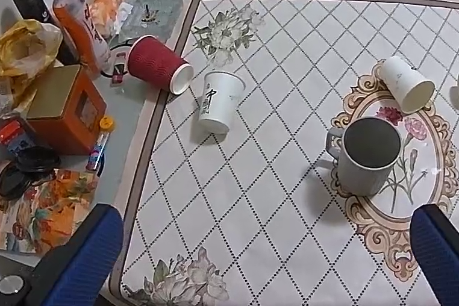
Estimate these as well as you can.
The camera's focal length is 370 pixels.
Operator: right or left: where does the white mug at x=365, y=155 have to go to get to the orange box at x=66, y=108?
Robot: left
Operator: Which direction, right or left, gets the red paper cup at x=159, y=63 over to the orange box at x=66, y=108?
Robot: left
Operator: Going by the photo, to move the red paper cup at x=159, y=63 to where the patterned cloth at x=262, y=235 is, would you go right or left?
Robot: right
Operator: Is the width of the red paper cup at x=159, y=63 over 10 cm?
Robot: no
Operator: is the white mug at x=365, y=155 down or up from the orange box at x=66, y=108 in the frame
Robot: down
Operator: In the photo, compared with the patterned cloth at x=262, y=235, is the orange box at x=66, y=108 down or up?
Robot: up
